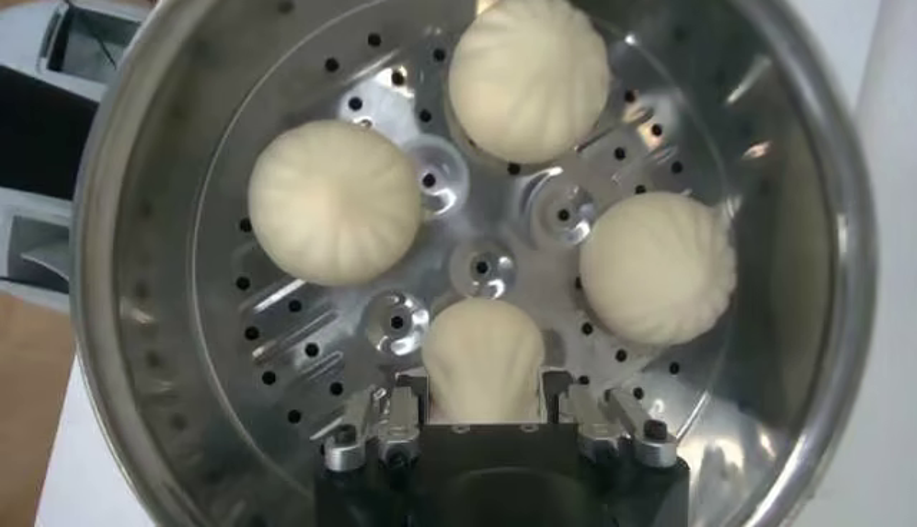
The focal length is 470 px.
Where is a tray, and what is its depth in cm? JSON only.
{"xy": [492, 215], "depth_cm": 24.5}
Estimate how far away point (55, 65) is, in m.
0.85
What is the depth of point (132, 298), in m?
0.19
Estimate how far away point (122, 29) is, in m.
0.89
